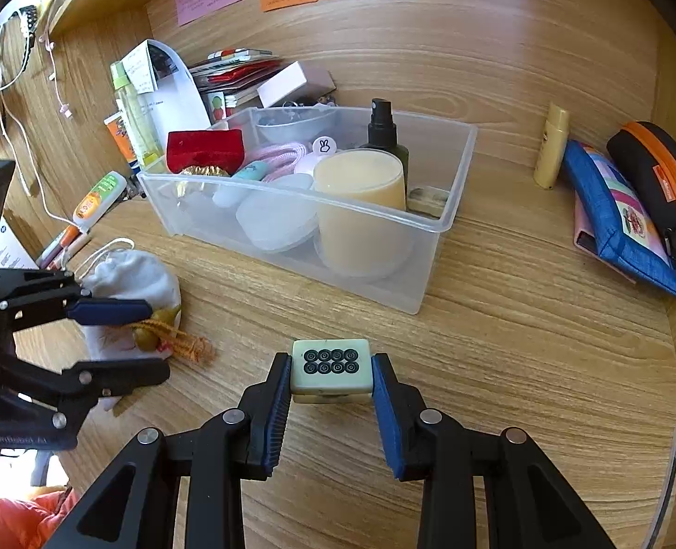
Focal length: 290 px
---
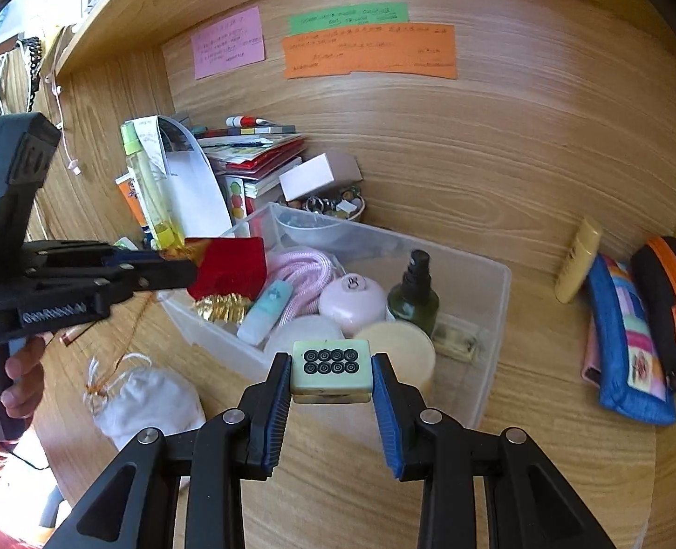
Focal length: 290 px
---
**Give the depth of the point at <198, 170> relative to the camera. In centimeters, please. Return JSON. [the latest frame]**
{"estimate_cm": 29.3}

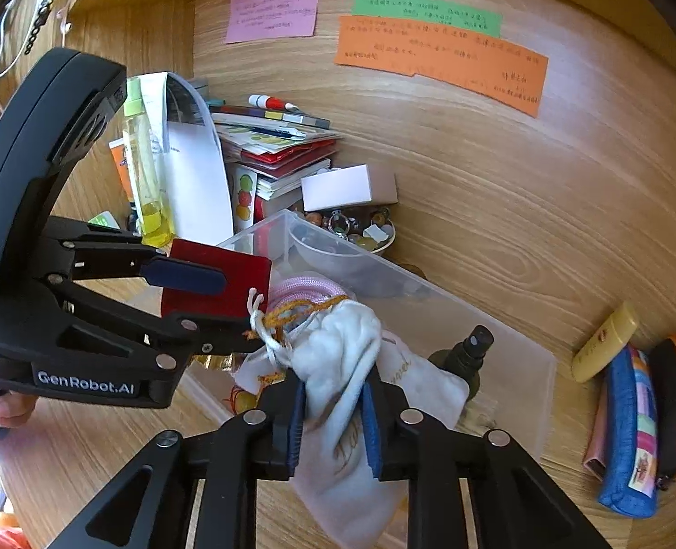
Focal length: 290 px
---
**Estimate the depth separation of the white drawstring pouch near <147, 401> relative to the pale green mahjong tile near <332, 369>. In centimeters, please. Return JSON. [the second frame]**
{"estimate_cm": 4.8}

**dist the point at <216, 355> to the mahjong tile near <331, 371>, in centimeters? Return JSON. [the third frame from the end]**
{"estimate_cm": 9.0}

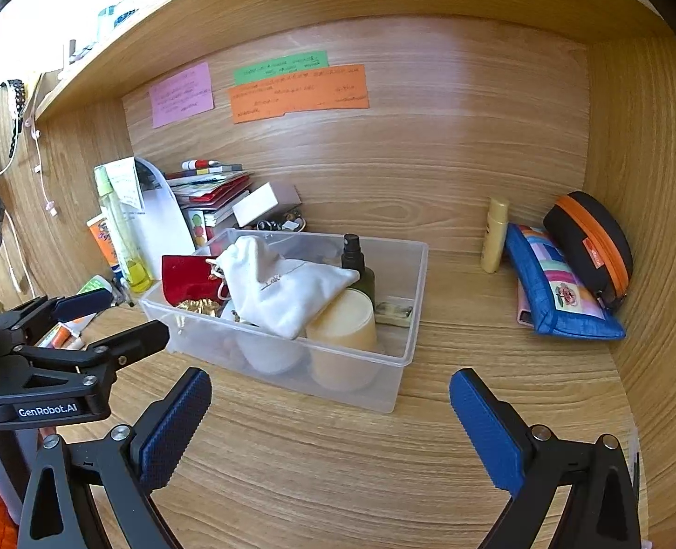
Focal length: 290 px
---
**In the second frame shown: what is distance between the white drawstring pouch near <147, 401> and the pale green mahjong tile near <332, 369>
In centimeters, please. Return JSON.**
{"estimate_cm": 15.3}

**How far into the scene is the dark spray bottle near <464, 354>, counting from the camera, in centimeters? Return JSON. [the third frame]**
{"estimate_cm": 14.4}

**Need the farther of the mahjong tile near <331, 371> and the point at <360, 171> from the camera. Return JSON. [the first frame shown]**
{"estimate": "point at <360, 171>"}

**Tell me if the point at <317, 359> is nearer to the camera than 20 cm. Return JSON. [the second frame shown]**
{"estimate": true}

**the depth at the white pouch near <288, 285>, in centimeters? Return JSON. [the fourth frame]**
{"estimate_cm": 20.0}

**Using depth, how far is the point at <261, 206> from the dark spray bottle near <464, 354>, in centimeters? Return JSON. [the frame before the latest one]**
{"estimate_cm": 21.6}

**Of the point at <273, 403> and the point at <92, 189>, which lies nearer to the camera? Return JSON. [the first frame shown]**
{"estimate": "point at <273, 403>"}

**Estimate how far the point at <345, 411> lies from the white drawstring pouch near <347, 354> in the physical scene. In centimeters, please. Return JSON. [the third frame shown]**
{"estimate_cm": 2.0}

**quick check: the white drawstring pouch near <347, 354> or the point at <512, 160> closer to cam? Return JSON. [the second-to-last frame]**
{"estimate": "white drawstring pouch near <347, 354>"}

